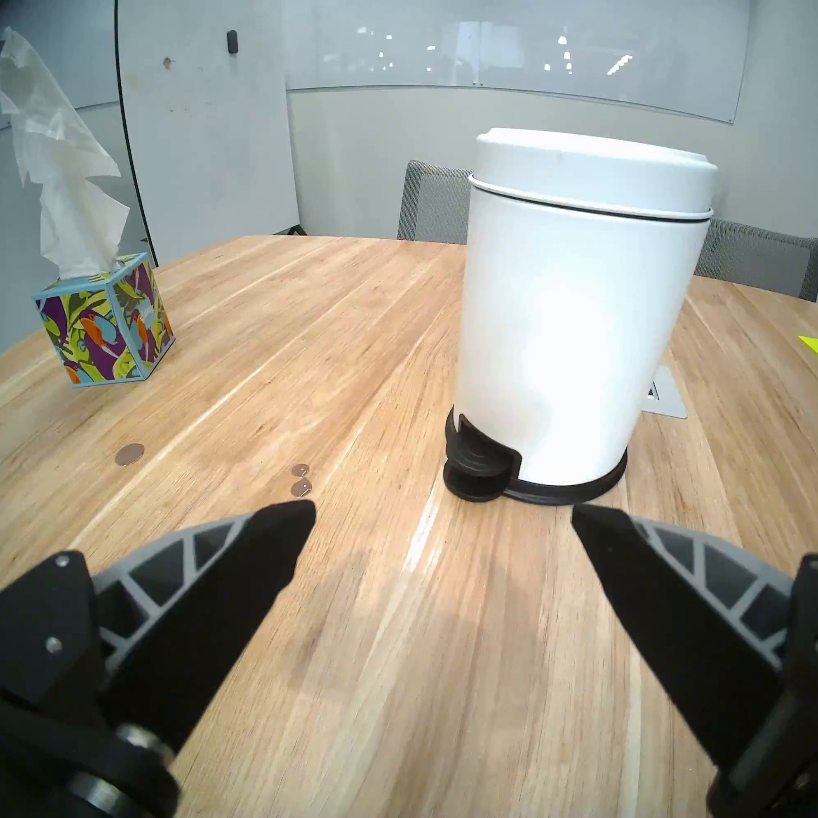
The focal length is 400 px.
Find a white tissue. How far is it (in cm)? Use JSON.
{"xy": [83, 217], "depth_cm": 38.0}
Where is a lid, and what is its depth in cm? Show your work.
Pixel: (603, 174)
Edges: (589, 209), (597, 137)
Apparent size = √((597 − 589)² + (209 − 137)²) = 72 px
Actual size ≈ 3.8 cm
Distance from the camera = focal length × actual size ÷ apparent size = 400 × 3.8 ÷ 72 = 21.1 cm
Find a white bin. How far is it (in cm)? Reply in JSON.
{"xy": [588, 228], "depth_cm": 21.3}
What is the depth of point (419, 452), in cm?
38.6
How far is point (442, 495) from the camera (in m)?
0.343
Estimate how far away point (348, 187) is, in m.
2.730
